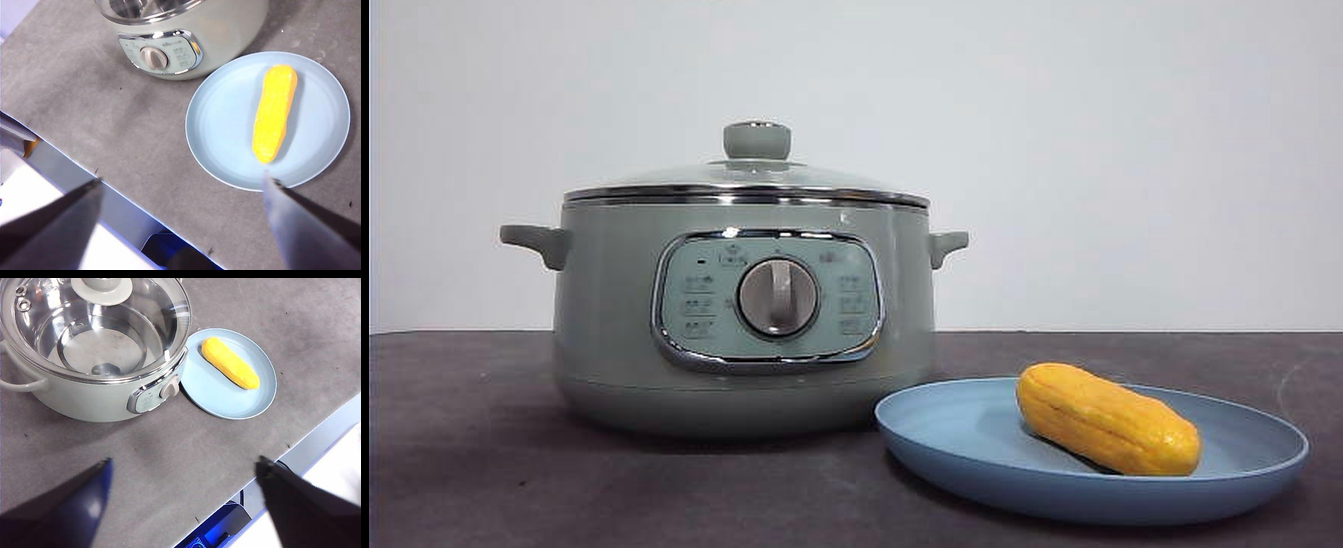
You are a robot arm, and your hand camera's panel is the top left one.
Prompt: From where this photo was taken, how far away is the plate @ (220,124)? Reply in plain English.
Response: I'd say 36.3 cm.

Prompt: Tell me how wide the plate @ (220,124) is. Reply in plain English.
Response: It measures about 19.9 cm.

